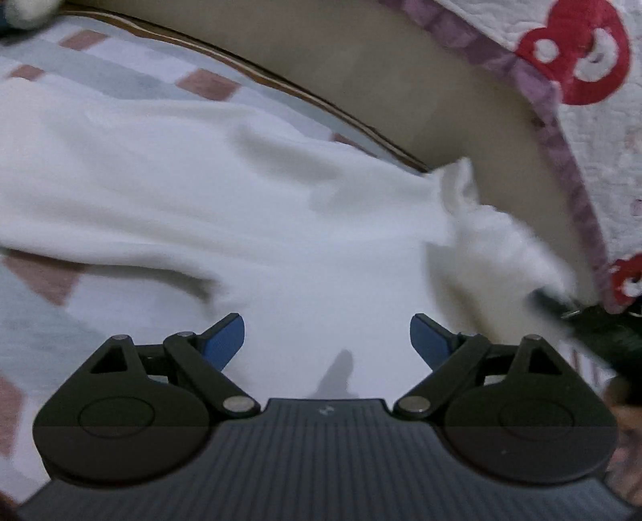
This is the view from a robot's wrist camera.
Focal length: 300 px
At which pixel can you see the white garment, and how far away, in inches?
(201, 180), 8.7 in
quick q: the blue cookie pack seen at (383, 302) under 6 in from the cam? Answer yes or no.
No blue cookie pack in view, so I can't say.
